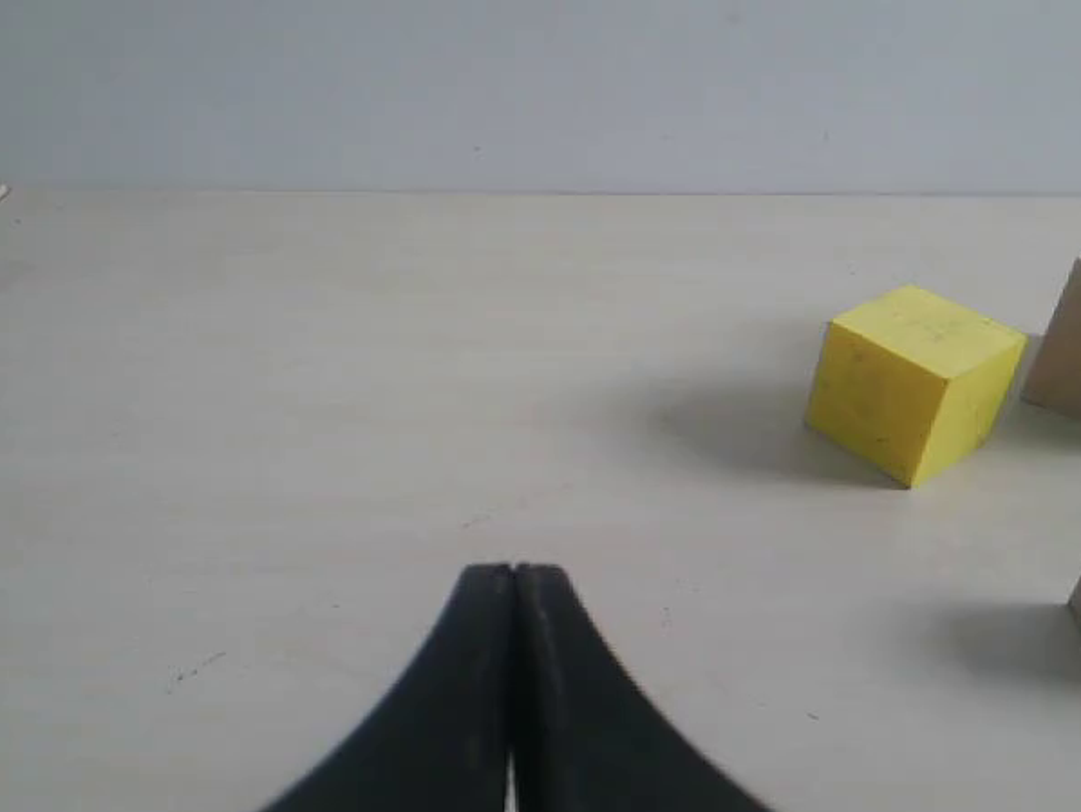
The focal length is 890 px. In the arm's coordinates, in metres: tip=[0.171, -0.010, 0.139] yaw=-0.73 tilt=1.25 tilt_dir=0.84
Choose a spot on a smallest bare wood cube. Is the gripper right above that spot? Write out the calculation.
Smallest bare wood cube: at (1060, 384)
Spot straight below the gripper: below the image
Offset right in the image ≈ 0.266 m
Offset up in the image ≈ 0.273 m
Image right, in the arm's axes = (cos(yaw), sin(yaw)) = (cos(-0.73), sin(-0.73)) = (0.745, -0.667)
Image up, in the arm's axes = (-sin(yaw), cos(yaw)) = (0.667, 0.745)
Move = offset right × image right + offset up × image up = 0.266 × (0.745, -0.667) + 0.273 × (0.667, 0.745) = (0.380, 0.026) m
Goal = tip + move = (0.171, -0.010) + (0.380, 0.026) = (0.551, 0.016) m
Length of the move = √(0.380² + 0.026²) = 0.381 m
Lined up (within 0.02 m)? 0.381 ≥ 0.02, so no
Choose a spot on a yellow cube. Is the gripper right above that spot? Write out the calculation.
Yellow cube: at (915, 371)
Spot straight below the gripper: below the image
Offset right in the image ≈ 0.166 m
Offset up in the image ≈ 0.224 m
Image right, in the arm's axes = (cos(yaw), sin(yaw)) = (cos(-0.73), sin(-0.73)) = (0.745, -0.667)
Image up, in the arm's axes = (-sin(yaw), cos(yaw)) = (0.667, 0.745)
Move = offset right × image right + offset up × image up = 0.166 × (0.745, -0.667) + 0.224 × (0.667, 0.745) = (0.273, 0.056) m
Goal = tip + move = (0.171, -0.010) + (0.273, 0.056) = (0.444, 0.046) m
Length of the move = √(0.273² + 0.056²) = 0.279 m
Lined up (within 0.02 m)? 0.279 ≥ 0.02, so no
